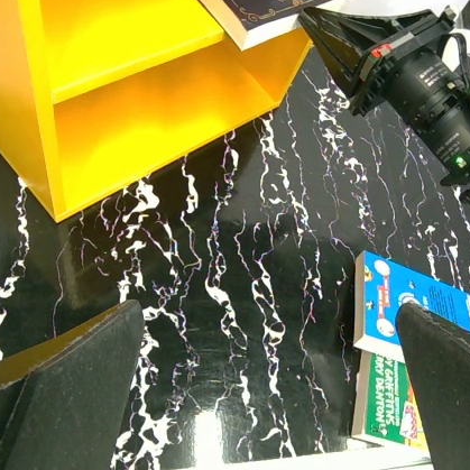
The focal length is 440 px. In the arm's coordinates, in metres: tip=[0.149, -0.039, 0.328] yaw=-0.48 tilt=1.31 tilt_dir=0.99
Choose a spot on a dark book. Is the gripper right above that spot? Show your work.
Dark book: at (254, 14)
Where the gripper would land: (161, 405)
Gap right in the picture: about 0.016 m
Gap up in the picture: about 0.297 m
Picture right, in the arm's axes = (cos(yaw), sin(yaw)) = (cos(-0.48), sin(-0.48)) = (0.887, -0.462)
Picture up, in the arm's axes = (-sin(yaw), cos(yaw)) = (0.462, 0.887)
Move = gap right * picture right + gap up * picture up = 0.016 * (0.887, -0.462) + 0.297 * (0.462, 0.887) = (0.151, 0.256) m
Goal = tip + move = (0.149, -0.039) + (0.151, 0.256) = (0.300, 0.217) m
Distance to move = sqrt(0.151^2 + 0.256^2) = 0.297 m
Lined up (within 0.02 m)? 0.297 >= 0.02, so no
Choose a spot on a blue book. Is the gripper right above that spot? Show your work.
Blue book: at (386, 285)
Where the gripper would land: (161, 405)
Gap right in the picture: about 0.249 m
Gap up in the picture: about 0.149 m
Picture right, in the arm's axes = (cos(yaw), sin(yaw)) = (cos(-0.48), sin(-0.48)) = (0.887, -0.462)
Picture up, in the arm's axes = (-sin(yaw), cos(yaw)) = (0.462, 0.887)
Move = gap right * picture right + gap up * picture up = 0.249 * (0.887, -0.462) + 0.149 * (0.462, 0.887) = (0.290, 0.017) m
Goal = tip + move = (0.149, -0.039) + (0.290, 0.017) = (0.439, -0.022) m
Distance to move = sqrt(0.290^2 + 0.017^2) = 0.290 m
Lined up (within 0.02 m)? 0.290 >= 0.02, so no
